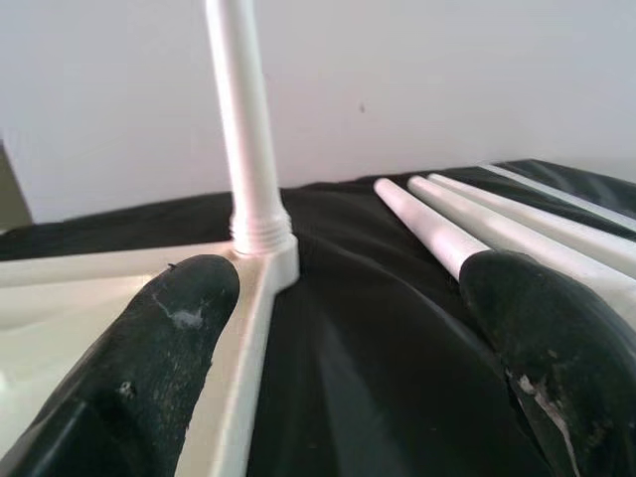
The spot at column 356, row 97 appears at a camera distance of 61.7 cm.
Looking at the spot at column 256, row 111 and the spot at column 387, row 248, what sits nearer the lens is the spot at column 256, row 111.
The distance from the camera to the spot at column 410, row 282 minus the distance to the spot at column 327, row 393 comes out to 10.2 cm.
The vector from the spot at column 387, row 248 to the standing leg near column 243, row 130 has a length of 16.4 cm.
